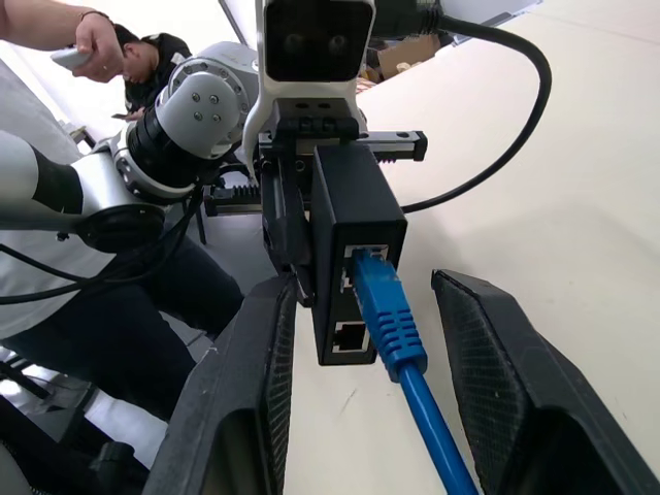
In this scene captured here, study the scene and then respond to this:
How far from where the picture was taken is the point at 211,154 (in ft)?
0.923

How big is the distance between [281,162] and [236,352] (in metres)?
0.108

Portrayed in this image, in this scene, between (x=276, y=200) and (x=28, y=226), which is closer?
(x=276, y=200)

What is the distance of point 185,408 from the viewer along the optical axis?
2.37 inches

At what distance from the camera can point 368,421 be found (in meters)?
0.218

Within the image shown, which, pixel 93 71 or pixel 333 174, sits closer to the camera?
pixel 333 174

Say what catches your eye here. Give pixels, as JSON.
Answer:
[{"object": "blue cable", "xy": [396, 341]}]

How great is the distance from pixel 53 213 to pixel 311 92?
21.4 centimetres

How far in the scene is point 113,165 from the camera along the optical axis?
0.978ft

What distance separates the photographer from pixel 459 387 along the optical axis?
82 mm

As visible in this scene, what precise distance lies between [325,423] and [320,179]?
0.157 meters

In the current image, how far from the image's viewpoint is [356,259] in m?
0.115

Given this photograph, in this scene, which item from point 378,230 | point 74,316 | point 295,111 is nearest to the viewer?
point 378,230

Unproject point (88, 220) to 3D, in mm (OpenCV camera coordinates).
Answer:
(-172, -20, 293)

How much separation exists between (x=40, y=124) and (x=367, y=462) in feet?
2.289

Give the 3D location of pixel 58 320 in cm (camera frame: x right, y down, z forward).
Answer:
(-42.4, 11.6, 64.0)

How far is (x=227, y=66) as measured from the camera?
23.9 centimetres

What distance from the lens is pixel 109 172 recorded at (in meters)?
0.296
